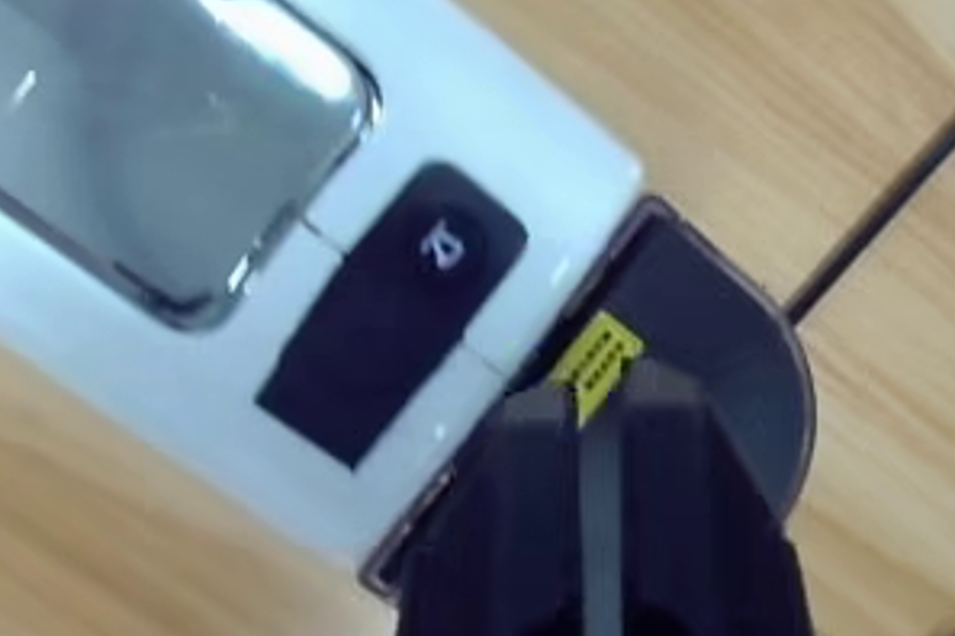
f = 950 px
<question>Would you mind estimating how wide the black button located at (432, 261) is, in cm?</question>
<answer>2.0 cm</answer>
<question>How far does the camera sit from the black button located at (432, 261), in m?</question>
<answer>0.147 m</answer>
